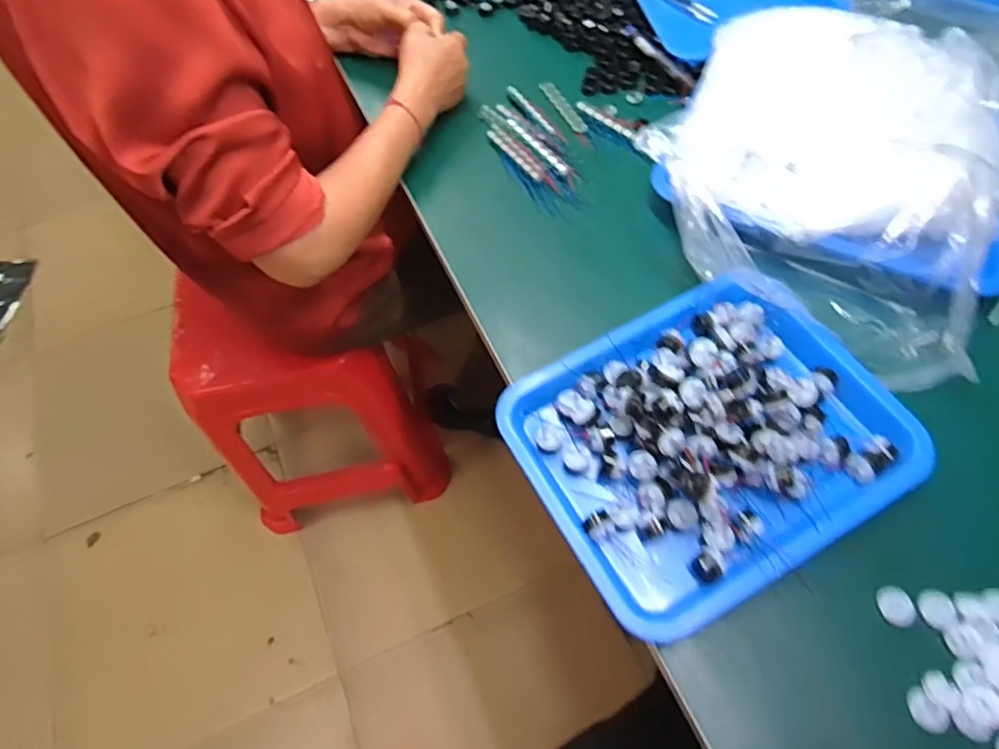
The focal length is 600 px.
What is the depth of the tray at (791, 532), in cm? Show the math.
Edges: (563, 538), (849, 351)
True size ≈ 26.9 cm
Apparent size = √((849 − 563)² + (538 − 351)²) = 342 px
Distance from the camera = focal length × true size ÷ apparent size = 600 × 26.9 ÷ 342 = 47.2 cm
